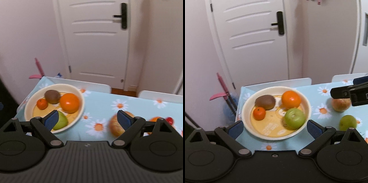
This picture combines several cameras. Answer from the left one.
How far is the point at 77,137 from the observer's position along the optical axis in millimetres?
273

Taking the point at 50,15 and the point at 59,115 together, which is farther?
the point at 50,15

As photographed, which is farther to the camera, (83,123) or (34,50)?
(34,50)

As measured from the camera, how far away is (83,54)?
1.264 metres

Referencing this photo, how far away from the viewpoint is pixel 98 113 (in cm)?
32.7

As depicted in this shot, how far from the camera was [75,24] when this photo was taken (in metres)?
1.020

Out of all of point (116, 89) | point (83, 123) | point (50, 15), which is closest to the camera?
point (83, 123)

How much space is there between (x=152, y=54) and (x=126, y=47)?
1.241 ft

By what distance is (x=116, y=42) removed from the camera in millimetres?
1050

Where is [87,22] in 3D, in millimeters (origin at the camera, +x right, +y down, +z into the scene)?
(-30, -732, 971)

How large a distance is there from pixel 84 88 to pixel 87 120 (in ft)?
0.425

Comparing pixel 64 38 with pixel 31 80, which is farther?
pixel 64 38

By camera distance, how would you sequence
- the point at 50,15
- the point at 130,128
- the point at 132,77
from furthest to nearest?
the point at 132,77 > the point at 50,15 > the point at 130,128

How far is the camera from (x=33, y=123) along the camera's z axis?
76 mm

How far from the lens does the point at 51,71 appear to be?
46.53 inches

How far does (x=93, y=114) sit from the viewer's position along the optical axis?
1.073 ft

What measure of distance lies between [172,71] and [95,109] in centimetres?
40.0

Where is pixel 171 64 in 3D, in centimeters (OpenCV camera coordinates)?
(39.0, -12.6, 40.4)

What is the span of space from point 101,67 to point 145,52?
576 mm

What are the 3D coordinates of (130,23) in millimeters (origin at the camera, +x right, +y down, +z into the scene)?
(397, -662, 854)

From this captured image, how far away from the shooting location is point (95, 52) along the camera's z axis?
1.201 m

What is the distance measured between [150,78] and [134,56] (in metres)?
0.406

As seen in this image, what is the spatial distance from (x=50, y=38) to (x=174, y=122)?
1.252 meters
